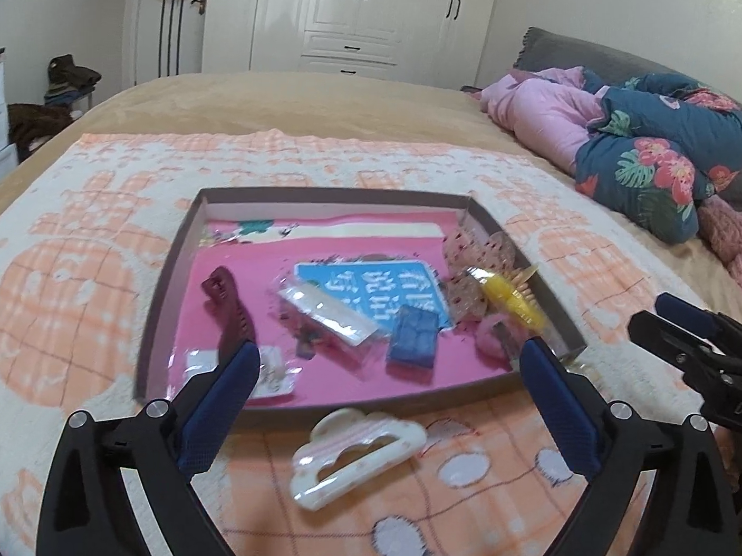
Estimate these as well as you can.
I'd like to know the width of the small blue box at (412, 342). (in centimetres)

Roughly 3.0 cm.

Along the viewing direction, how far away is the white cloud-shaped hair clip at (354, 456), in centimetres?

That's 14.4 cm.

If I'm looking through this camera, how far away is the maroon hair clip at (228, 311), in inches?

The camera is 7.5 in from the maroon hair clip at (228, 311).

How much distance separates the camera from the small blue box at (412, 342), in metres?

It's about 0.205 m away.

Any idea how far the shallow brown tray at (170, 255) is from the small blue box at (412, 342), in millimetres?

Best guess: 187 mm.

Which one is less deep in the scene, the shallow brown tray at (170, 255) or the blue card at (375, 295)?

Should be the shallow brown tray.

